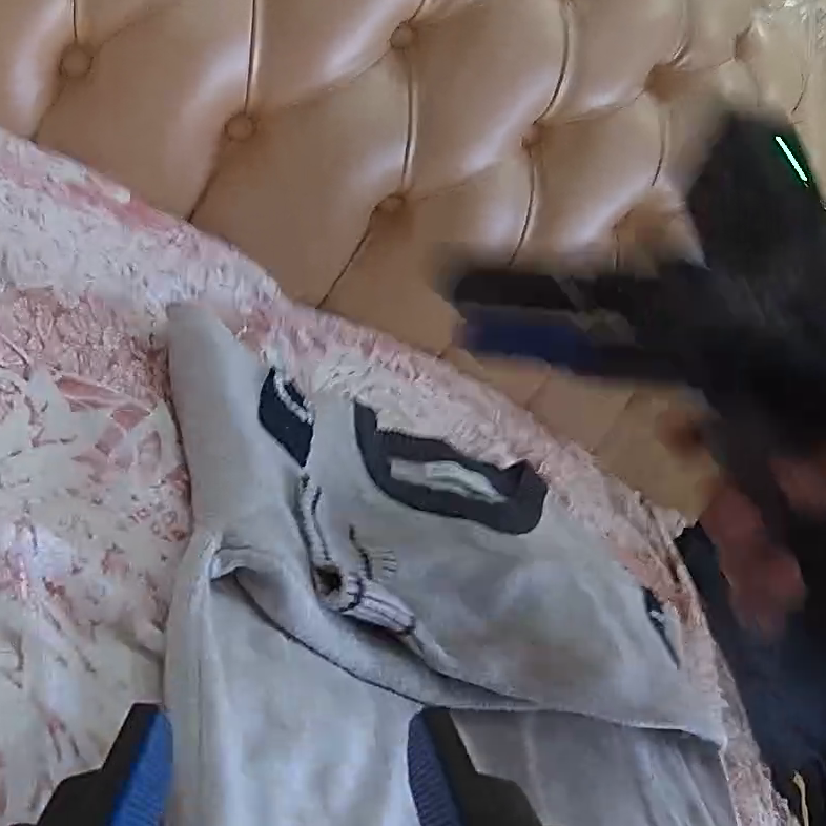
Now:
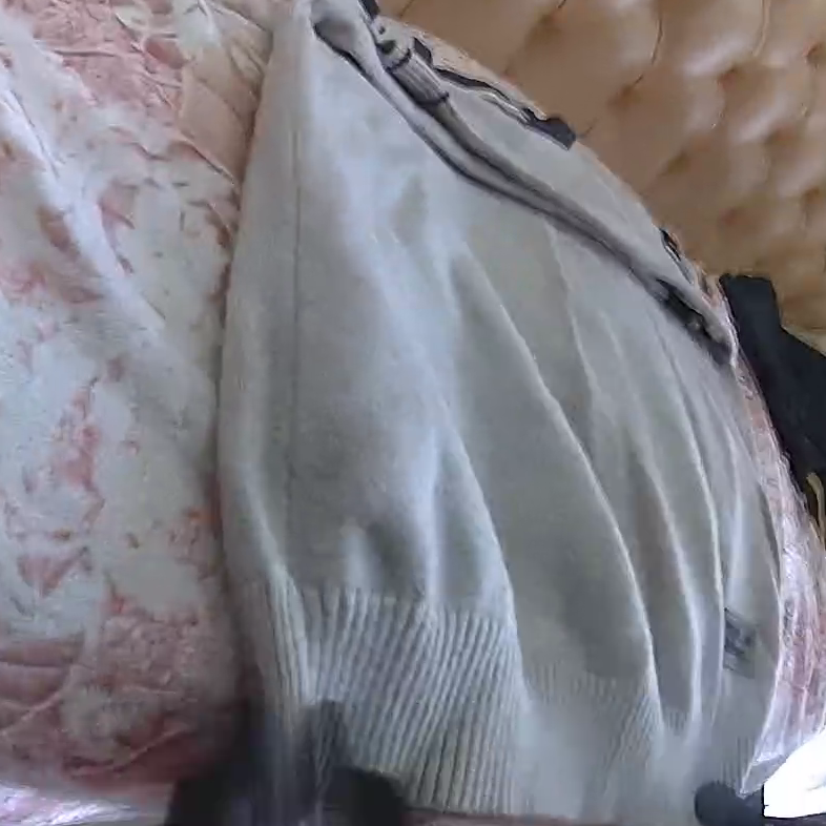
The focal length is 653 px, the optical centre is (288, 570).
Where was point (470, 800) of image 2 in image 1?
out of view
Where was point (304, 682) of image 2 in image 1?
out of view
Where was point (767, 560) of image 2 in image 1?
out of view
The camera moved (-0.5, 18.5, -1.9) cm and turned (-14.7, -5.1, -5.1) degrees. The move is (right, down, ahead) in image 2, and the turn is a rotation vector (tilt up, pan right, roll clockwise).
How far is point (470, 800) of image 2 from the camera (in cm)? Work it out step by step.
Match in image 1: out of view, so can't triangulate
Depth by eye ~ 14.0 cm
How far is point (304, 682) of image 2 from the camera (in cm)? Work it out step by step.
Match in image 1: out of view, so can't triangulate
Depth by eye ~ 12.0 cm
